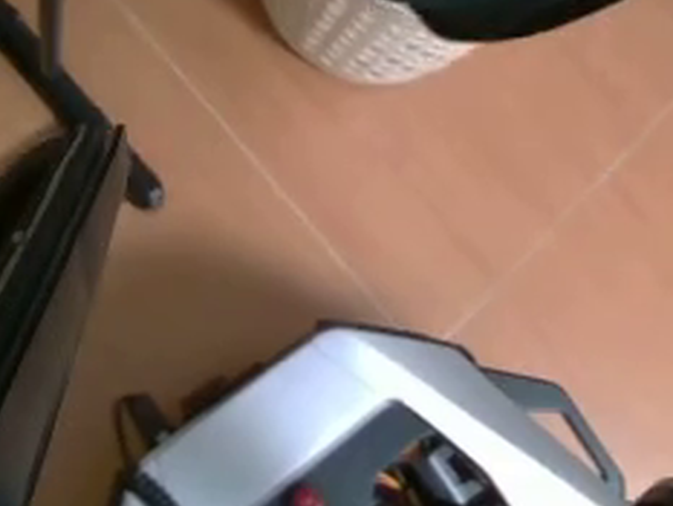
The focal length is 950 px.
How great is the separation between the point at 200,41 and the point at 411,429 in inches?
23.24

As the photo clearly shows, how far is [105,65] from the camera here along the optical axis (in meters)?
1.22

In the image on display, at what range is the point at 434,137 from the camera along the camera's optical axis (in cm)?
134.3

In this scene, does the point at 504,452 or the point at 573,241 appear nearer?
the point at 504,452

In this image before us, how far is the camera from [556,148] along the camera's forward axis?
1398 mm

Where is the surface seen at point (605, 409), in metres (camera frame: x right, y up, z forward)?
(0.383, -0.220, 1.341)

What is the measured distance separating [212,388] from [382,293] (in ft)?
0.85

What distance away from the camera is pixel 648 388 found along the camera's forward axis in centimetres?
136.4

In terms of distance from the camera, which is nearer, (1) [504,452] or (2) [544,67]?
(1) [504,452]

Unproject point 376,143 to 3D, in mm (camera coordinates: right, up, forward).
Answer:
(58, 155, 1316)

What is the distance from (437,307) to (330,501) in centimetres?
39.4

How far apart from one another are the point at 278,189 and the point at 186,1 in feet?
0.92

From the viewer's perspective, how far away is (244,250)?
1237 mm

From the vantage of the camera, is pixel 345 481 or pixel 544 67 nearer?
pixel 345 481

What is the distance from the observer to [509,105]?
1387 millimetres

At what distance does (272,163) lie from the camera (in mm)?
1266

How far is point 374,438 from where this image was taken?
39.60 inches

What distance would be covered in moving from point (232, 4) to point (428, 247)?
42.8cm

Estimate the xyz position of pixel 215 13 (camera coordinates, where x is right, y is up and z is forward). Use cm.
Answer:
(-16.3, 32.6, 127.6)

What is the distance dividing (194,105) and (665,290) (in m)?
0.74

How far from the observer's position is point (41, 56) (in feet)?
3.56
